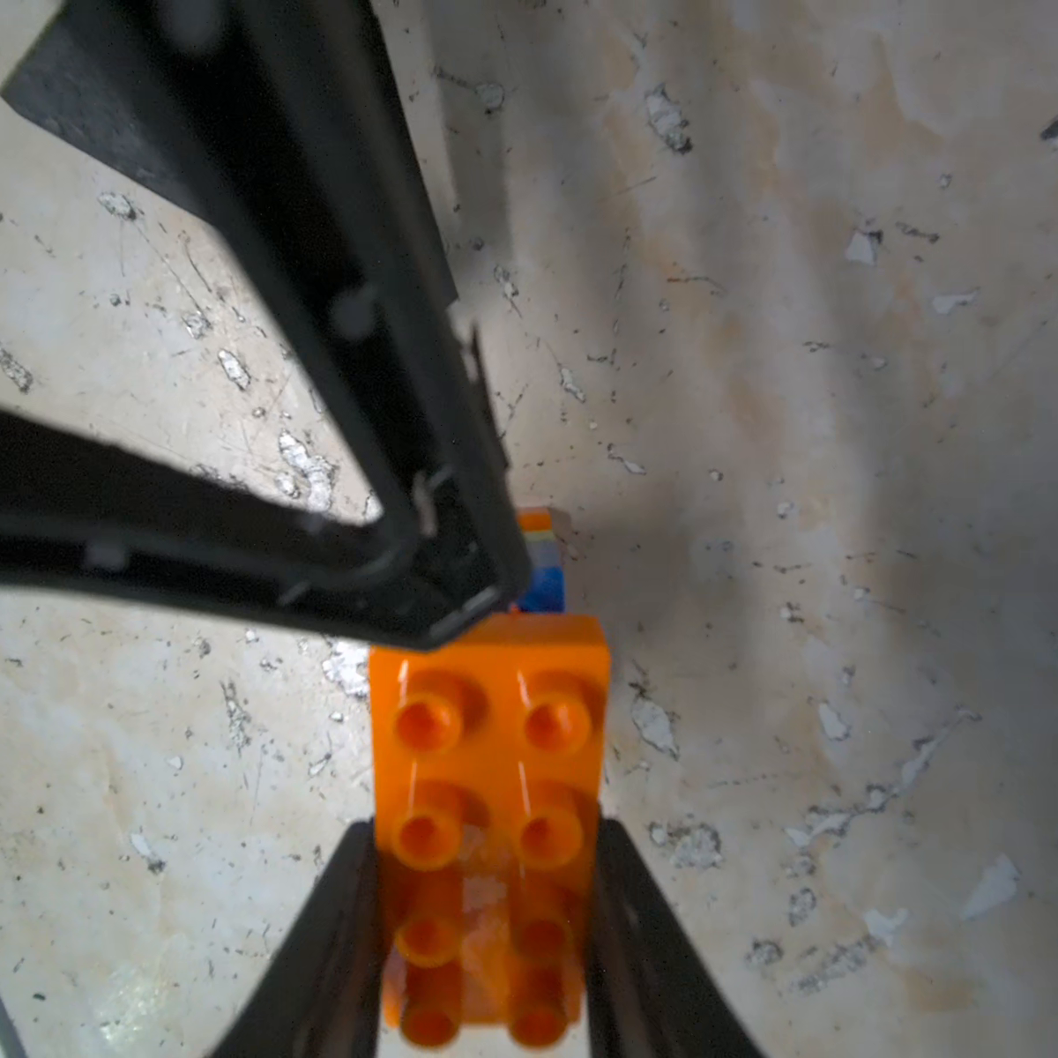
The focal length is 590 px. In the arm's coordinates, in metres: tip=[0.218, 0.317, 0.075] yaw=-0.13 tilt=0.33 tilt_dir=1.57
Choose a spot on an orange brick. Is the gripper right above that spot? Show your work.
Orange brick: pixel (490, 711)
Spot straight below the gripper: (467, 855)
Error right in the picture ≈ 0.004 m
Error up in the picture ≈ 0.030 m
Picture right, in the arm's axes = (cos(yaw), sin(yaw)) = (cos(-0.13), sin(-0.13)) = (0.992, -0.130)
Picture up, in the arm's axes = (-sin(yaw), cos(yaw)) = (0.130, 0.992)
Move = error right × picture right + error up × picture up = 0.004 × (0.992, -0.130) + 0.030 × (0.130, 0.992) = (0.008, 0.029) m
Goal = tip + move = (0.218, 0.317) + (0.008, 0.029) = (0.226, 0.346) m
Length of the move = √(0.008² + 0.029²) = 0.030 m
Lined up (within 0.02 m)? 0.030 ≥ 0.02, so no
